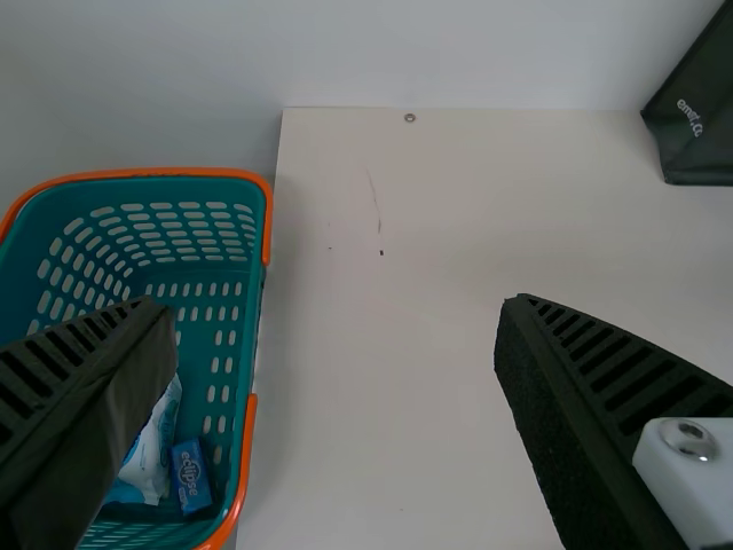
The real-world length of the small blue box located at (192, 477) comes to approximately 7.5 centimetres.
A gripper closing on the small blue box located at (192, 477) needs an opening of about 3.8 centimetres.
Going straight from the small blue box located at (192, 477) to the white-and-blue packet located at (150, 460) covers 5.1 centimetres.
